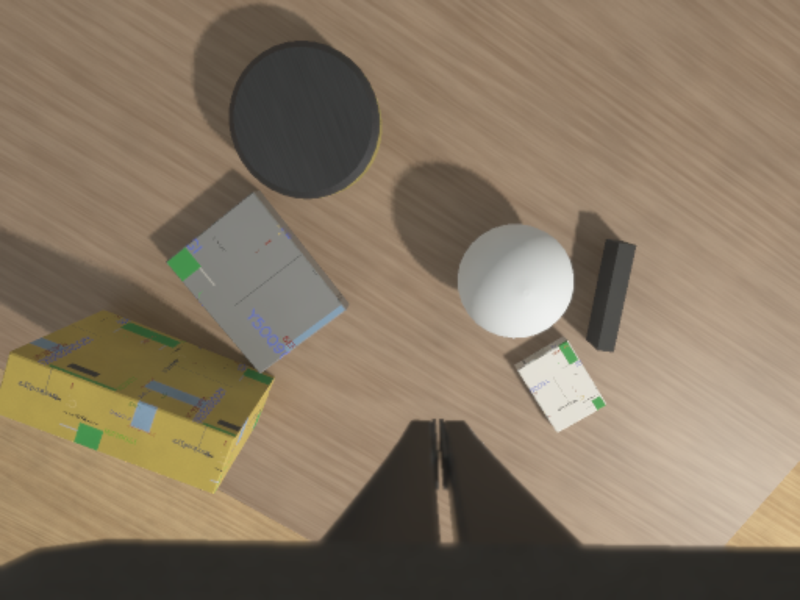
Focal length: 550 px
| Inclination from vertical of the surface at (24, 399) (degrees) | 90 |
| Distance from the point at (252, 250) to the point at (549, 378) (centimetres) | 21 |
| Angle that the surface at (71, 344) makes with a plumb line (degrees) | 0 |
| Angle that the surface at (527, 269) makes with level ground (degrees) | 22 |
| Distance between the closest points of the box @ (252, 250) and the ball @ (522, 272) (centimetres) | 7 |
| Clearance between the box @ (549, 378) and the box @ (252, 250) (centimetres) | 12 |
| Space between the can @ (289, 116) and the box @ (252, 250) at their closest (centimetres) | 1 |
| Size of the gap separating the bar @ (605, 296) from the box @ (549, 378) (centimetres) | 1 |
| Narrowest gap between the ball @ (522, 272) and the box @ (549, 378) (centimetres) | 3 |
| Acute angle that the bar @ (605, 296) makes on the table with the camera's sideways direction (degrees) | 83 |
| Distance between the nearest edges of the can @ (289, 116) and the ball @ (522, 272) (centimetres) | 8 |
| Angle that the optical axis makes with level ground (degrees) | 77 |
